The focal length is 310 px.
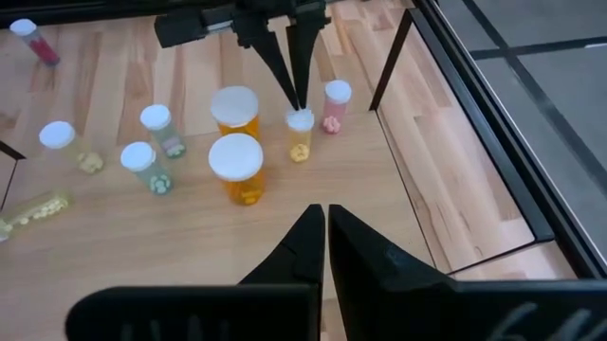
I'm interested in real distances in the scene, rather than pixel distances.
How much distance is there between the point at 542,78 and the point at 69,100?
1.99 m

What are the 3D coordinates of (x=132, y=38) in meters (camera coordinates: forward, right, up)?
(0.493, -0.271, 0.209)

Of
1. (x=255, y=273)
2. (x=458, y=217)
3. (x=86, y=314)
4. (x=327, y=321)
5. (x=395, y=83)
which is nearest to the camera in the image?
(x=86, y=314)

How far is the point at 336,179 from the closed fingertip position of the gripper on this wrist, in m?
0.22

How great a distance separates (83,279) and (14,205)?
0.12m

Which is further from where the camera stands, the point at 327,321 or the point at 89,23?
the point at 89,23

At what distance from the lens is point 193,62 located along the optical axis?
46.8cm

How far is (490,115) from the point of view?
0.41 meters

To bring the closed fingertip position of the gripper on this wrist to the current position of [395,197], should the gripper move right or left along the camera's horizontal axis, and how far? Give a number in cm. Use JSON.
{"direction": "right", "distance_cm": 8.6}

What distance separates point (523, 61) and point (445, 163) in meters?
1.71

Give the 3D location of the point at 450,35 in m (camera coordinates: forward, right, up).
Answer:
(0.481, 0.237, 0.209)

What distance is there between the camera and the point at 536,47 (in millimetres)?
1695

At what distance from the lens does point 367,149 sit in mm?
344

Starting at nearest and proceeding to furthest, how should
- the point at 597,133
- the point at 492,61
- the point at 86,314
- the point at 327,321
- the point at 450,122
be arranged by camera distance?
the point at 86,314, the point at 327,321, the point at 450,122, the point at 597,133, the point at 492,61

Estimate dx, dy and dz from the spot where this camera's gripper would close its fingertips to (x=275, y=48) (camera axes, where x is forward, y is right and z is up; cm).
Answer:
(13.1, -3.0, 11.1)

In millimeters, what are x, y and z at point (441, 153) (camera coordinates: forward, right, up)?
(393, 180, 18)

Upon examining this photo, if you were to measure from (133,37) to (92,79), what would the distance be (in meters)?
0.10

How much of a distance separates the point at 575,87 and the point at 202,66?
6.249 ft

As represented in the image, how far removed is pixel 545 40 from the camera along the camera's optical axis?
5.667 ft

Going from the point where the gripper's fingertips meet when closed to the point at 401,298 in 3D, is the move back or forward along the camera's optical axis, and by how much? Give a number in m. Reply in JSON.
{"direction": "back", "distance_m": 0.059}

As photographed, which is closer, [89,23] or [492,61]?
[89,23]

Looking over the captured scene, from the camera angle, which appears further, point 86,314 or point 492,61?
point 492,61

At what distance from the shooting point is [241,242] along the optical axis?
290mm

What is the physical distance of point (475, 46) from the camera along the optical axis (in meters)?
1.69

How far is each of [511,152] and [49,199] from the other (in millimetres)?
525

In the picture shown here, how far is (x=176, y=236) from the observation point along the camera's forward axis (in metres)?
0.29

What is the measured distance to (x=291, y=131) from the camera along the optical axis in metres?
0.28
